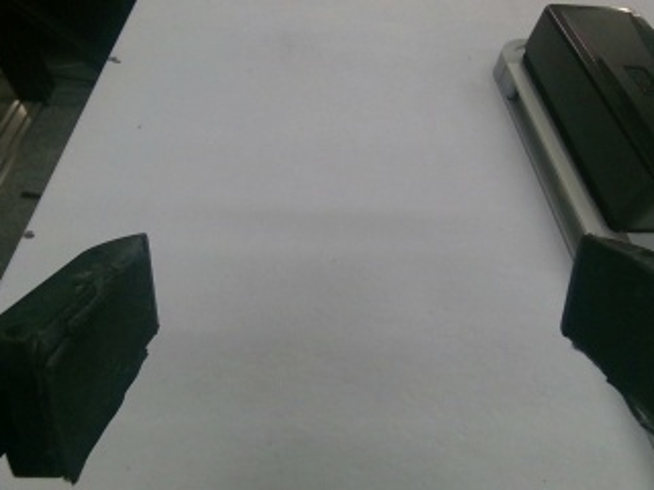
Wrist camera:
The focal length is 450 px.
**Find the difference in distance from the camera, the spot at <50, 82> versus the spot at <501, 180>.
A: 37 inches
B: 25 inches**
A

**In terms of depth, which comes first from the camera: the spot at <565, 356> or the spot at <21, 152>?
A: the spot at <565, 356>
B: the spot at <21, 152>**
A

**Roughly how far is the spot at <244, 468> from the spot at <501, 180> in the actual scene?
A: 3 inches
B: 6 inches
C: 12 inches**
B

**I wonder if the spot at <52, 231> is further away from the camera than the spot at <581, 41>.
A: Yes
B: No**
B

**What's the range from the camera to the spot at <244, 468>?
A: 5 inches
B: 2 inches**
A

